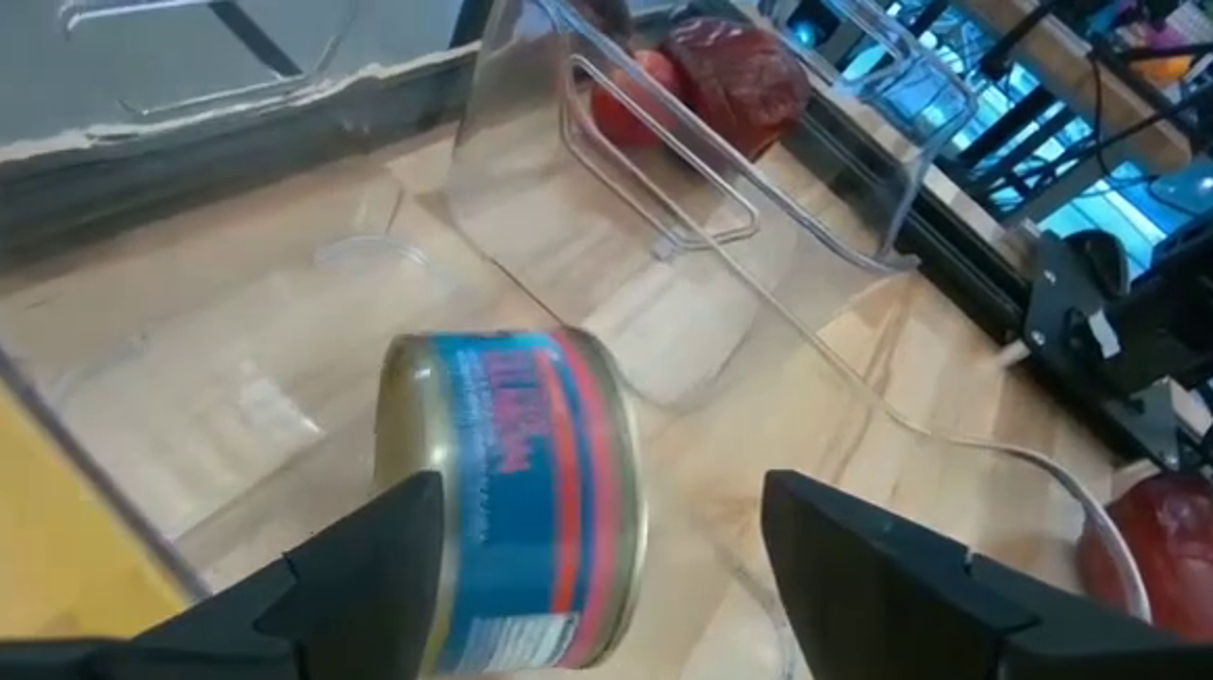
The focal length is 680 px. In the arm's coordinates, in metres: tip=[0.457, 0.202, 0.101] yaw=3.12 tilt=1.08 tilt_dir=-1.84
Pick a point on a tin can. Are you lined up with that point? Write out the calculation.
Tin can: at (514, 491)
Spot straight below the gripper: (551, 558)
Offset right in the picture ≈ -0.009 m
Offset up in the picture ≈ 0.011 m
Picture right, in the arm's axes = (cos(yaw), sin(yaw)) = (cos(3.12), sin(3.12)) = (-1.000, 0.022)
Picture up, in the arm's axes = (-sin(yaw), cos(yaw)) = (-0.022, -1.000)
Move = offset right × picture right + offset up × picture up = -0.009 × (-1.000, 0.022) + 0.011 × (-0.022, -1.000) = (0.009, -0.011) m
New position = tip + move = (0.457, 0.202) + (0.009, -0.011) = (0.466, 0.191) m
Length of the move = √(0.009² + (-0.011)²) = 0.014 m
Lined up (within 0.02 m)? 0.014 < 0.02, so yes
